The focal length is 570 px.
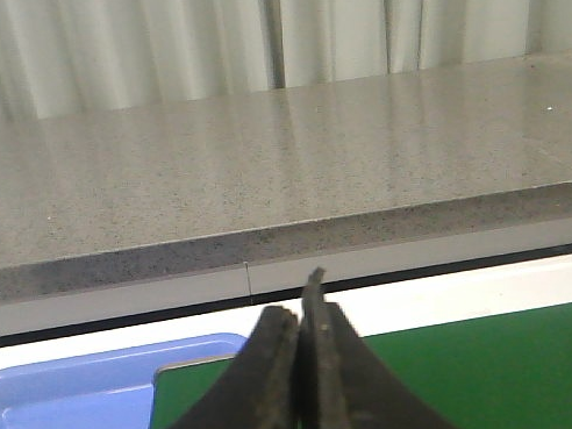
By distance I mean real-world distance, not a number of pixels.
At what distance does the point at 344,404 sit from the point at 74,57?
120.5 centimetres

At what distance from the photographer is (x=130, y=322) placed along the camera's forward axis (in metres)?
0.634

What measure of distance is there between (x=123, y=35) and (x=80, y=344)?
2.387 ft

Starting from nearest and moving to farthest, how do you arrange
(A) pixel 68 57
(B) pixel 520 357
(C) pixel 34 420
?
(B) pixel 520 357 < (C) pixel 34 420 < (A) pixel 68 57

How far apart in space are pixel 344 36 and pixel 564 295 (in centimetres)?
76.0

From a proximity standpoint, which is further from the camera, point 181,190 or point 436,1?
point 436,1

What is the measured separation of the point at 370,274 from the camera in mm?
645

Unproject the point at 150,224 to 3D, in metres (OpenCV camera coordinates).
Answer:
(-0.149, 0.012, 0.634)

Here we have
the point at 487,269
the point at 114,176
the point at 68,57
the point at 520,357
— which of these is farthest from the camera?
the point at 68,57

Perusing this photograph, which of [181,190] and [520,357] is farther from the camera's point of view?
[181,190]

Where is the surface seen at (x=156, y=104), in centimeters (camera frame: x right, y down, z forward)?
(-27.0, -23.0, 119.4)

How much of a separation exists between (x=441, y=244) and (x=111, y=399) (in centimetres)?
37.6

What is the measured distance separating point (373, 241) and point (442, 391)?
0.245m

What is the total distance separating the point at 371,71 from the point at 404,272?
66.8 centimetres

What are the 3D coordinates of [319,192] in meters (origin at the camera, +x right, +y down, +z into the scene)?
(0.039, -0.026, 0.669)

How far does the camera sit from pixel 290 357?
0.102 meters

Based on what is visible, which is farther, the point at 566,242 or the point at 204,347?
the point at 566,242

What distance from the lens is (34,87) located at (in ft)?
3.727

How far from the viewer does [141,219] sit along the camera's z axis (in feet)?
2.143

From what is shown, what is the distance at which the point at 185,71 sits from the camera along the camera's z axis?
1.163 metres

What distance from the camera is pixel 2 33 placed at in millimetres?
1092

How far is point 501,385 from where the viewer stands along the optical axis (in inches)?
15.40

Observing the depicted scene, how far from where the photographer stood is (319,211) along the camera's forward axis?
622 mm
